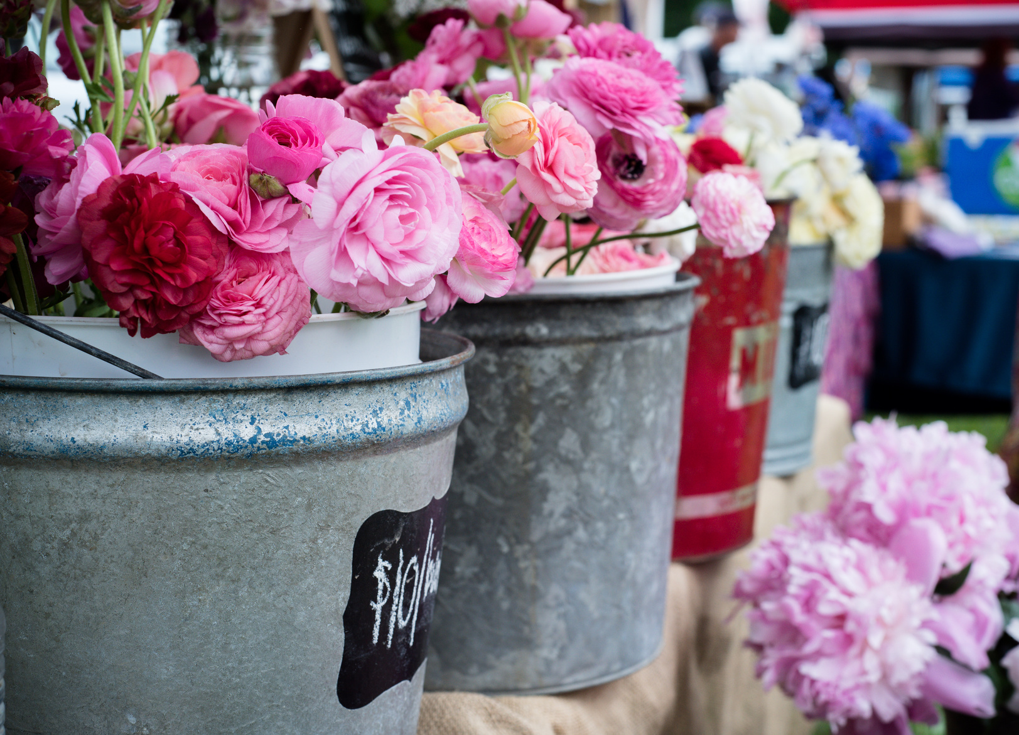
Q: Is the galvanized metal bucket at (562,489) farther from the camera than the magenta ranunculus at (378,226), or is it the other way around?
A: The galvanized metal bucket is the more distant one.
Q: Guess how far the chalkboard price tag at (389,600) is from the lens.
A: Depth: 798 millimetres.
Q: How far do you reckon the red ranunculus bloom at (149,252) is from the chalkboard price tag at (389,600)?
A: Approximately 237 millimetres.
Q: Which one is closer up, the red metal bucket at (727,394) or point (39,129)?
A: Closer: point (39,129)
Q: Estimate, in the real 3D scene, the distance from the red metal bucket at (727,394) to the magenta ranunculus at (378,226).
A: They're about 614 millimetres apart.
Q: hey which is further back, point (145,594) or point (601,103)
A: Point (601,103) is further.
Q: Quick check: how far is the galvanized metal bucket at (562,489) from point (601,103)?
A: Roughly 271 millimetres.
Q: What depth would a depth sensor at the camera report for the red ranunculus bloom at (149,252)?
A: The red ranunculus bloom at (149,252) sits about 692 millimetres away.
